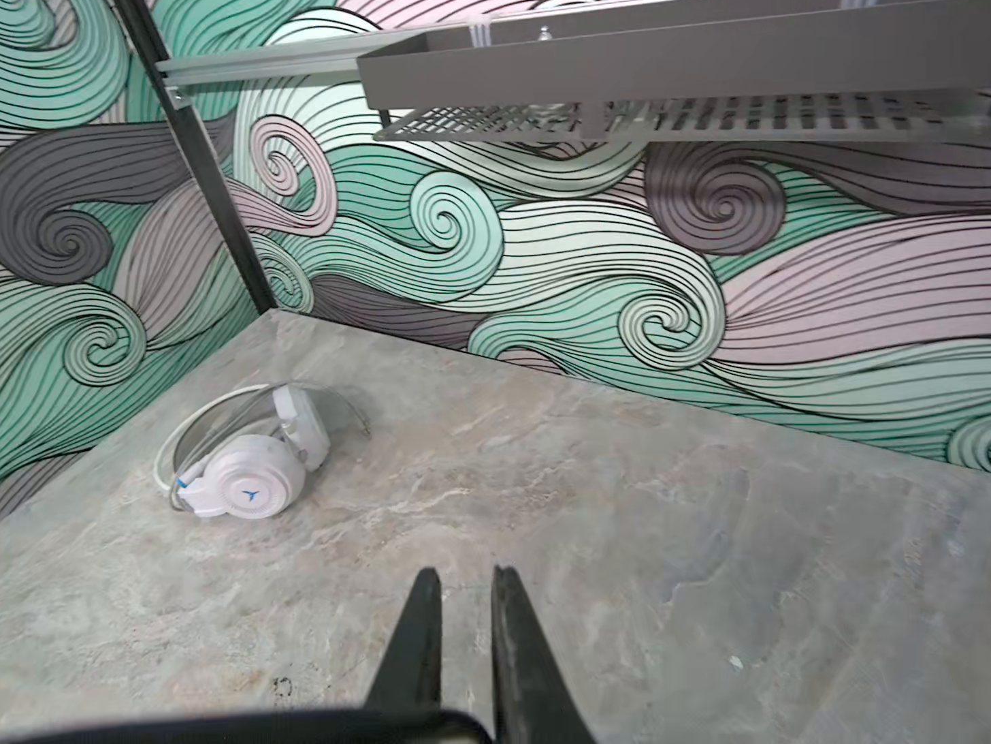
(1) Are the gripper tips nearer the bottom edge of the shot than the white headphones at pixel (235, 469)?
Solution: Yes
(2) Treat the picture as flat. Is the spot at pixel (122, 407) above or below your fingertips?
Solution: Above
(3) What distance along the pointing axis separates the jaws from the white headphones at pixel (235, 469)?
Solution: 299 mm
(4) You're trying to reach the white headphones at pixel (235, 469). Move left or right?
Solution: Left
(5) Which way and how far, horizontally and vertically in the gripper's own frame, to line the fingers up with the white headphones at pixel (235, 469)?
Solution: 230 mm left, 244 mm down
